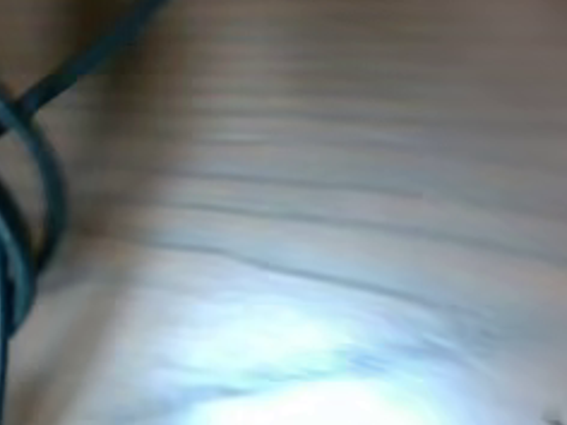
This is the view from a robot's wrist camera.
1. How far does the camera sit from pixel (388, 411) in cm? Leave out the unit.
19.4
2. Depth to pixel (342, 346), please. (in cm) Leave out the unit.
19.4
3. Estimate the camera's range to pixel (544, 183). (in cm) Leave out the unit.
17.7
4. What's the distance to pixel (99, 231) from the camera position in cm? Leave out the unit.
20.2
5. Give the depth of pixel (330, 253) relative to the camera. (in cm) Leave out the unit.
19.0
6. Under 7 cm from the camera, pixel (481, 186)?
no
